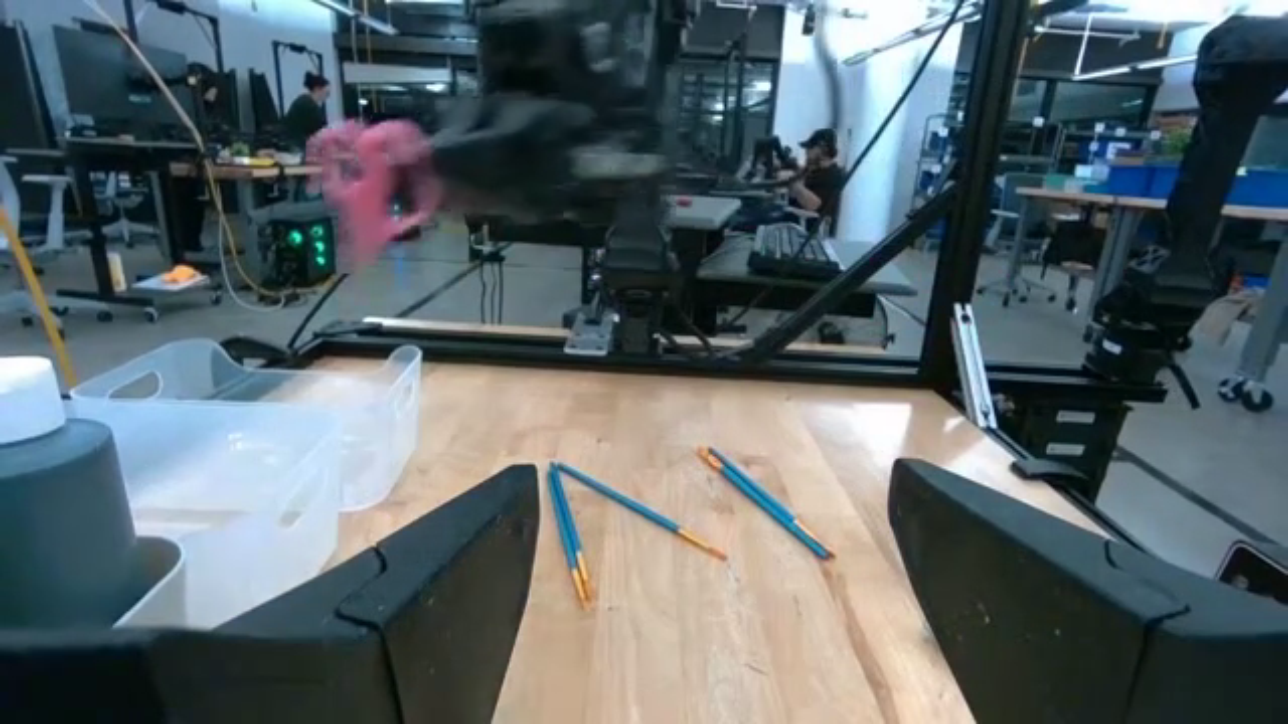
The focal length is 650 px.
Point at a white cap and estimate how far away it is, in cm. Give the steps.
Location: (33, 415)
Endpoints: (33, 356), (33, 437)
Size in the image = 437 - 356 = 81 px
Physical size ~ 2.8 cm
Depth = focal length * physical size / size in the image = 650 * 2.8 / 81 = 22.5 cm
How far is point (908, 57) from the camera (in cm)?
533.1
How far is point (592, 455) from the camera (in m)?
0.554
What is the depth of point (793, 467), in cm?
55.6
